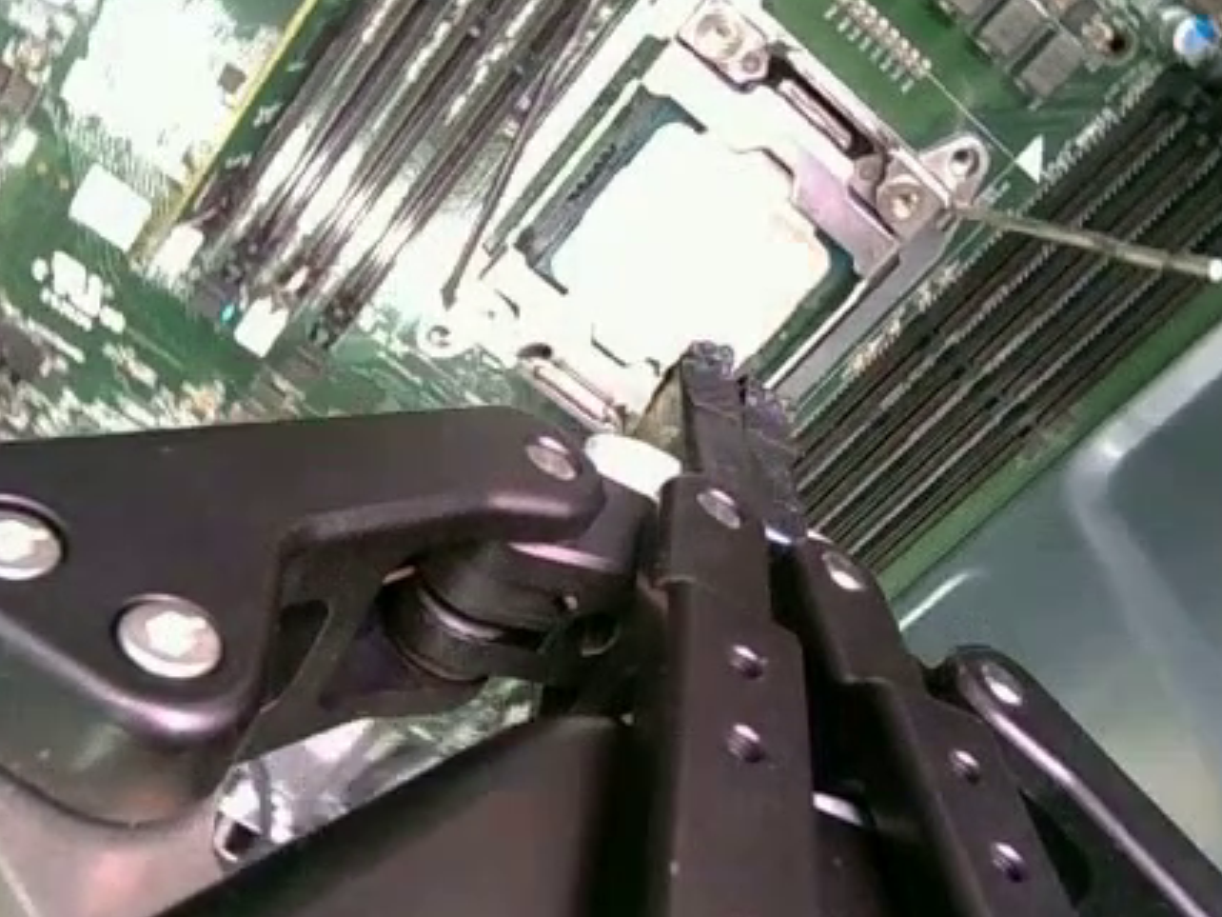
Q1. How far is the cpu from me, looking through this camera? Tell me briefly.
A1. Relative to the camera, the cpu sits at a depth of 8.6 inches.

